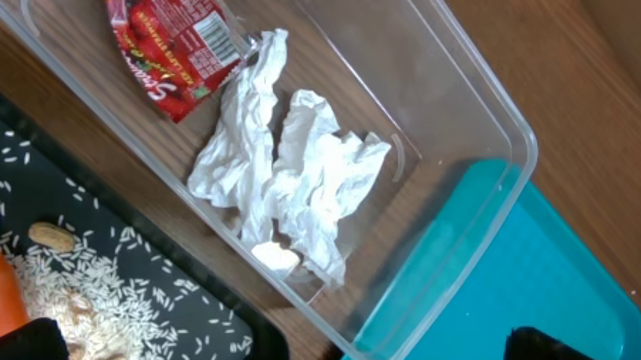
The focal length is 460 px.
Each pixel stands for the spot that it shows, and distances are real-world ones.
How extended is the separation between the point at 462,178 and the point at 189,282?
23.5cm

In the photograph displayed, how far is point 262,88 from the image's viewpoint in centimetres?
31.0

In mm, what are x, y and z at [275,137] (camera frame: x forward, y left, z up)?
(327, 33, 30)

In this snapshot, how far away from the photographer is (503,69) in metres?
0.437

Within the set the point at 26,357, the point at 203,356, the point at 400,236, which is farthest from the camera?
the point at 400,236

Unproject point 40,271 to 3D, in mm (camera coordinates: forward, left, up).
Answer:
(257, 164, -53)

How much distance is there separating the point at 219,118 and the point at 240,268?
0.104 m

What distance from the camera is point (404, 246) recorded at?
37.7 centimetres

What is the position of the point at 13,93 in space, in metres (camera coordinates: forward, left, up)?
(0.256, 0.180, 0.051)

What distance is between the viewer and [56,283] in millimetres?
260

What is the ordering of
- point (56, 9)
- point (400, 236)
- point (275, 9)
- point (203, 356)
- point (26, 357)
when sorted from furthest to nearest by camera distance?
point (400, 236), point (275, 9), point (203, 356), point (56, 9), point (26, 357)

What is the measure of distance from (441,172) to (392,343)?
0.176 metres

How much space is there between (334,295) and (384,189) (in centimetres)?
9.1

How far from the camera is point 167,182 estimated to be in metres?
0.278

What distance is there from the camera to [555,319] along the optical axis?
0.454 metres

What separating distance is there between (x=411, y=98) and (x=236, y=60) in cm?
14.0

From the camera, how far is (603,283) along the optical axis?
47.6 centimetres

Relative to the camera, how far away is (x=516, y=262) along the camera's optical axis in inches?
17.03

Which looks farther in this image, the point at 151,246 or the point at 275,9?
the point at 275,9

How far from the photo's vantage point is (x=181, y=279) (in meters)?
0.296

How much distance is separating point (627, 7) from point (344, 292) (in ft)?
1.299

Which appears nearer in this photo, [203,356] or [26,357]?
[26,357]

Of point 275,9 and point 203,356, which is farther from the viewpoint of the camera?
point 275,9
